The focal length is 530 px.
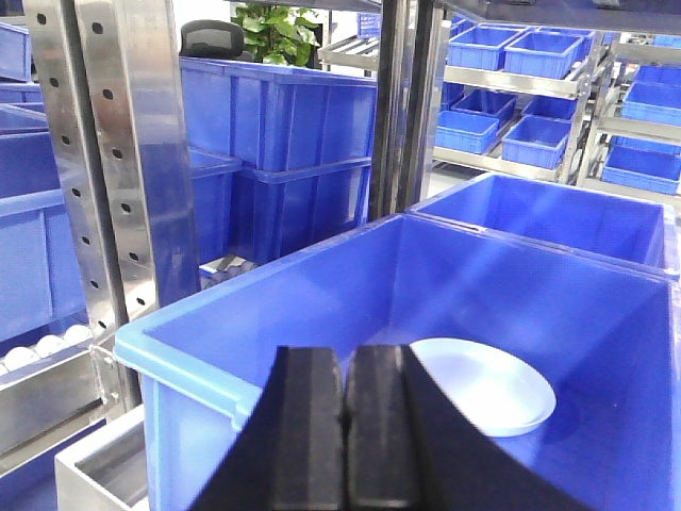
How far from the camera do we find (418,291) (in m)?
0.723

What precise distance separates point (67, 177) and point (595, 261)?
21.92 inches

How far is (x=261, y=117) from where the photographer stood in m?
0.821

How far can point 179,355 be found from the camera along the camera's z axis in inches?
13.32

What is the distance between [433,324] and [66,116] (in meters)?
0.498

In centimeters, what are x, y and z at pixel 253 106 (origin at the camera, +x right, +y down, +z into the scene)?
(-13.3, -20.3, 82.5)

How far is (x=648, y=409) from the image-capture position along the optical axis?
450 millimetres

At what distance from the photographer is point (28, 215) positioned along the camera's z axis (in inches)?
23.77

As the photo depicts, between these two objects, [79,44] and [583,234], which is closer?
[79,44]

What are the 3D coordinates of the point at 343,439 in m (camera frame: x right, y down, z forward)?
(0.001, 0.032, 0.084)

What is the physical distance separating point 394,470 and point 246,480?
22mm

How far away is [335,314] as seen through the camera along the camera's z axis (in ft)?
1.954

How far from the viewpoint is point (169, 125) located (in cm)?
46.4

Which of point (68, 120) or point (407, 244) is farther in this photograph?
point (407, 244)

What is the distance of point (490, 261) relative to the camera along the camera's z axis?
669mm

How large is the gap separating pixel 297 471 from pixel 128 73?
0.417 meters

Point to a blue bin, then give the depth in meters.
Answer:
(245,383), 0.317 meters

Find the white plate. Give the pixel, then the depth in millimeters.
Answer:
(492, 392), 577 millimeters

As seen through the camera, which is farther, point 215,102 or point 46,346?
point 215,102
